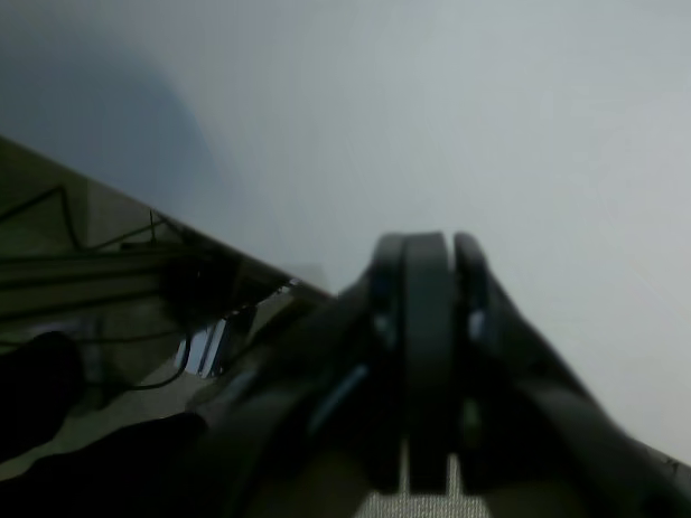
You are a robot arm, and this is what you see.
The distance from the camera to pixel <519, 8> is 18.2 cm.
Pixel <425, 109> and pixel <325, 259> are 5.6 cm apart.
Pixel <225, 36> has a depth from the camera of 20.6 cm.
The scene depth at pixel <653, 22> is 17.1 cm.
